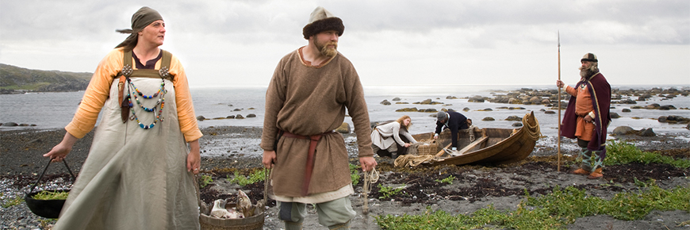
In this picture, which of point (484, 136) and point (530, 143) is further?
point (484, 136)

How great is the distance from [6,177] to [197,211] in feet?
21.3

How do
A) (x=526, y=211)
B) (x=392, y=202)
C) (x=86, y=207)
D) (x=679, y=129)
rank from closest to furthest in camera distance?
1. (x=86, y=207)
2. (x=526, y=211)
3. (x=392, y=202)
4. (x=679, y=129)

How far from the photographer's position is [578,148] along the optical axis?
14.3 meters

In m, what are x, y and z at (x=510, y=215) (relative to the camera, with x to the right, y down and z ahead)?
(1.89, 1.15, 5.44)

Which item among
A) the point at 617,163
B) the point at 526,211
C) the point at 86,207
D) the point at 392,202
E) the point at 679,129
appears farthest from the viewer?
the point at 679,129

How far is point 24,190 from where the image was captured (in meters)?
6.88

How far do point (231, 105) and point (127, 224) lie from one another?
41.7 metres

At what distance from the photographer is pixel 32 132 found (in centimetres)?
1994

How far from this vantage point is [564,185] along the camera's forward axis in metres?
7.42

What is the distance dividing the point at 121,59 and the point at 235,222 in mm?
1491

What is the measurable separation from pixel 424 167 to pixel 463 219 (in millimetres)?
4339

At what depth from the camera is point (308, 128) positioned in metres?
3.57

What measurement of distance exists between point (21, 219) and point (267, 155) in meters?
3.56

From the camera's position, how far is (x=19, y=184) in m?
7.35

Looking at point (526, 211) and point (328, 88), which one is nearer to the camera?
point (328, 88)

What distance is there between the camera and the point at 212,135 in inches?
743

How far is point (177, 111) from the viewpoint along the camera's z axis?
11.8ft

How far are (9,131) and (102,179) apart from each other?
21.4m

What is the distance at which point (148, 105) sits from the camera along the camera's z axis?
3.42 meters

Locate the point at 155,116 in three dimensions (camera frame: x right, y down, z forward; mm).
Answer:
(-1373, 9, 3438)

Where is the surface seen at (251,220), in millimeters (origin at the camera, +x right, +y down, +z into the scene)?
(-744, 839, 3795)

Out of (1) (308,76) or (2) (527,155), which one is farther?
(2) (527,155)
